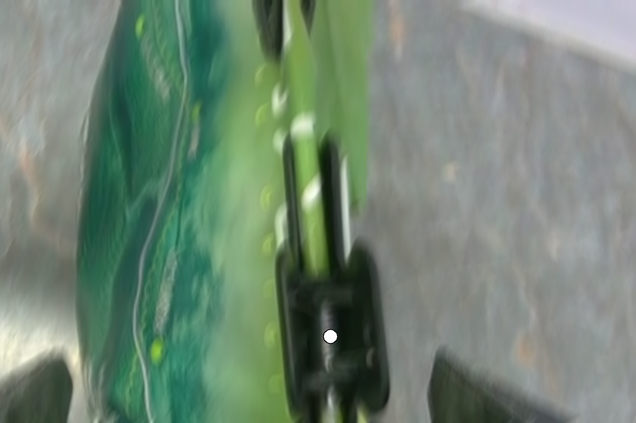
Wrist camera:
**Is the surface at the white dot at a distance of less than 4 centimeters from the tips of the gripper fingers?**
Yes

